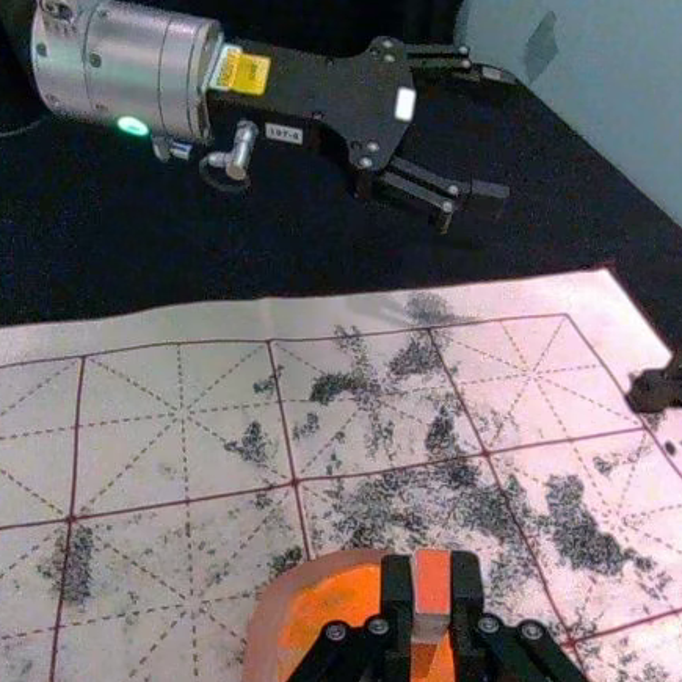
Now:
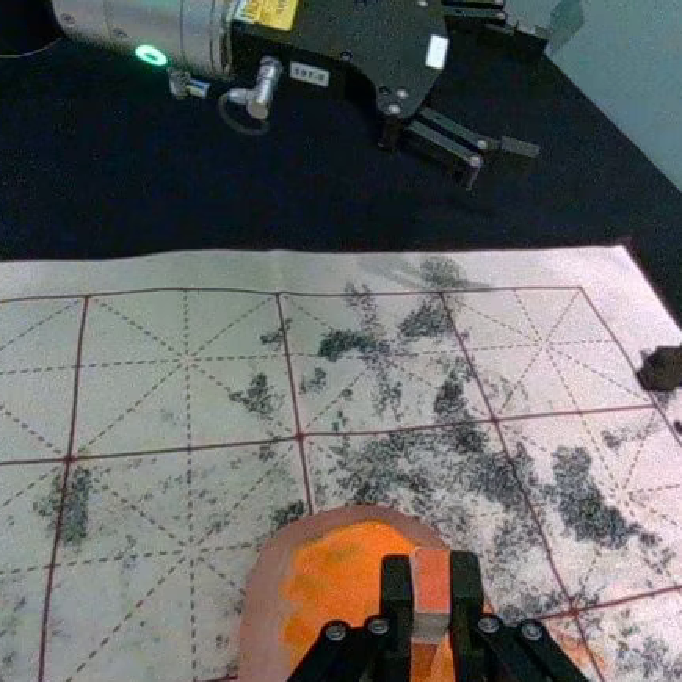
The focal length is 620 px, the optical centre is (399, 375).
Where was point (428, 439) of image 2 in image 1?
[421, 477]
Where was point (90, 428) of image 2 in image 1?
[90, 487]
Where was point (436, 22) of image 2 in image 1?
[403, 75]
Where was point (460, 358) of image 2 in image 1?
[449, 393]
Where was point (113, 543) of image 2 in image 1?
[116, 600]
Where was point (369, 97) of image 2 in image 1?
[342, 152]
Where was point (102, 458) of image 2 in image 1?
[103, 516]
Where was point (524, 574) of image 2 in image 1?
[521, 607]
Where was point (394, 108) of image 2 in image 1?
[366, 162]
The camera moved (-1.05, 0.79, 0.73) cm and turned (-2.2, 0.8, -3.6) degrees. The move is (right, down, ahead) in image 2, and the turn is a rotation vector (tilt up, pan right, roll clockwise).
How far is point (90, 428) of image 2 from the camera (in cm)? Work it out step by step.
Same point in image 1: (90, 487)
Lens distortion: small
Corrected for the turn = (90, 487) rotated by (2.2, -0.8, 3.6) degrees = (75, 443)
Shift in x = 75 - 90 = -15 px
Pixels from centre = 75 - 399 = -324 px
Depth = (focal length * move right - pixels from centre * move ahead) / shift = (620 * (-1.05) - (-324) * 0.73) / (-15) = (-651 - (-236.52)) / (-15) = -414.48 / (-15) = 27.6 cm
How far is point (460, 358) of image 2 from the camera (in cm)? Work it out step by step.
Same point in image 1: (449, 393)
Lens distortion: small
Corrected for the turn = (449, 393) rotated by (2.2, -0.8, 3.6) degrees = (440, 372)
Shift in x = 440 - 460 = -20 px
Pixels from centre = 440 - 399 = 41 px
Depth = (focal length * move right - pixels from centre * move ahead) / shift = (620 * (-1.05) - 41 * 0.73) / (-20) = (-651 - 29.93) / (-20) = -680.93 / (-20) = 34.0 cm
